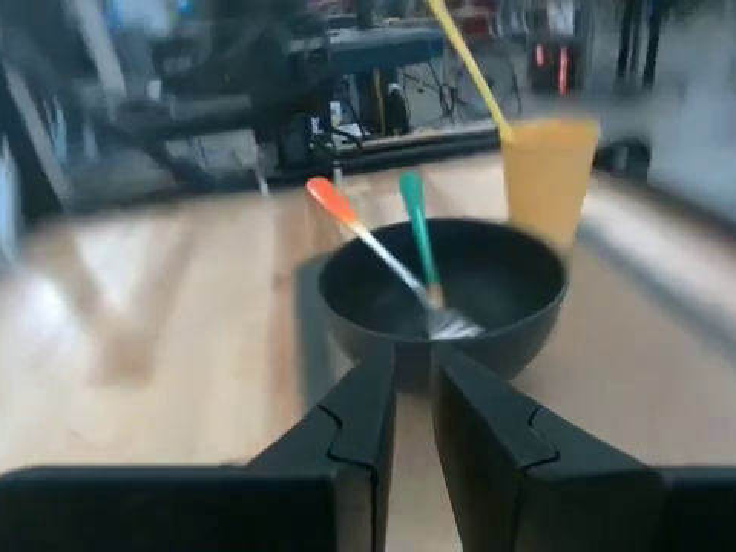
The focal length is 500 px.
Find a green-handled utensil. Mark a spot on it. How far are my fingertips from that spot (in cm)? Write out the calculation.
Where the fingertips would meet: at (413, 363), depth ≈ 10.9 cm
Green-handled utensil: at (411, 184), depth ≈ 36.3 cm
Ahead = object depth − fingertip depth = 36.3 − 10.9 = 25.4 cm
Right of the fingertips ≈ 2.3 cm
Down from the fingertips ≈ -8.7 cm
Distance = √(ahead² + right² + down²) = √(25.4² + 2.3² + (-8.7)²) = 26.9 cm
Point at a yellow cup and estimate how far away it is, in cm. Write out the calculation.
Position in the image: (551, 146)
Edges: (505, 169), (586, 188)
Size in pixels = √((586 − 505)² + (188 − 169)²) = 83 px
Physical size ≈ 6.7 cm
Depth = focal length × physical size ÷ size in pixels = 500 × 6.7 ÷ 83 = 40.4 cm
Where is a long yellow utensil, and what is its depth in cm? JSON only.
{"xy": [448, 23], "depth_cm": 36.6}
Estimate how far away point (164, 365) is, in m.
0.363
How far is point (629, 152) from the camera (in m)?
0.596
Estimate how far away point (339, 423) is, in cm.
6.8
